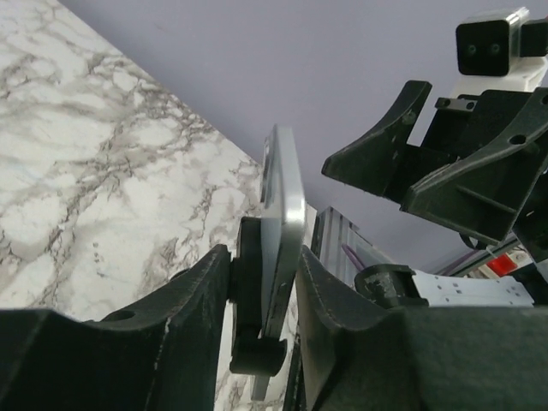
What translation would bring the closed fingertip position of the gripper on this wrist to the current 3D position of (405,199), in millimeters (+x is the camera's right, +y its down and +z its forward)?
(78, -25, 35)

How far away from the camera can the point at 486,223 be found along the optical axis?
212 mm

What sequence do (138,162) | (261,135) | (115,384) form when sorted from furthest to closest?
(261,135) > (138,162) > (115,384)

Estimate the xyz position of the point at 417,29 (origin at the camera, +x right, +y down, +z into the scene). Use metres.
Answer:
(0.227, -0.291, 0.537)

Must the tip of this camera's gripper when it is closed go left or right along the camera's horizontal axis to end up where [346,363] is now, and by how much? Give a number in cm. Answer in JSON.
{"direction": "right", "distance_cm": 1.8}

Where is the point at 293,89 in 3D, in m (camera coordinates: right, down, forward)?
(0.031, -0.224, 0.625)

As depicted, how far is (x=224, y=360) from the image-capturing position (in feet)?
1.216

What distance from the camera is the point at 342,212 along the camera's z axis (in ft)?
2.498

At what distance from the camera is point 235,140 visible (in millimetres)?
699

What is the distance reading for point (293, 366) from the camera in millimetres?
424

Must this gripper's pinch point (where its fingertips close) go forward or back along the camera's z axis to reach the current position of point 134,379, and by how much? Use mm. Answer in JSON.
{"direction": "back", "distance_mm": 92}

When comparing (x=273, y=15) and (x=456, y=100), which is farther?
(x=273, y=15)

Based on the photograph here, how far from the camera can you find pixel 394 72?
1.897 feet

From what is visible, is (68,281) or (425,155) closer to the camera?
(425,155)

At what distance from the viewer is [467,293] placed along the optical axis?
45.1 cm

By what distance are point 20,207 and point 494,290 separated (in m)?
0.594

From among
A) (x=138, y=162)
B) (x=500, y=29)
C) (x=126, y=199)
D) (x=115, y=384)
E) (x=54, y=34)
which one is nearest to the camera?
(x=115, y=384)

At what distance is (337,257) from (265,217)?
53.1cm

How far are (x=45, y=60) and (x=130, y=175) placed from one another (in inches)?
8.65

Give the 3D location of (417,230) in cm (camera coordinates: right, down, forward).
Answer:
(31.7, 4.7, 75.4)

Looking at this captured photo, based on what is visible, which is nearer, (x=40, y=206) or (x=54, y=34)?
(x=40, y=206)

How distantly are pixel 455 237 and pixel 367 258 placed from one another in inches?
8.23

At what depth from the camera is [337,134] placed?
656 mm

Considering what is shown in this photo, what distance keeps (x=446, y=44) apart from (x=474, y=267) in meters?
0.454

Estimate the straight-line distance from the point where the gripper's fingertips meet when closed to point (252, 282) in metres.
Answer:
0.015

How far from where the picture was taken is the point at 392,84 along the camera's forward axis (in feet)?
1.934

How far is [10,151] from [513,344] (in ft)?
1.502
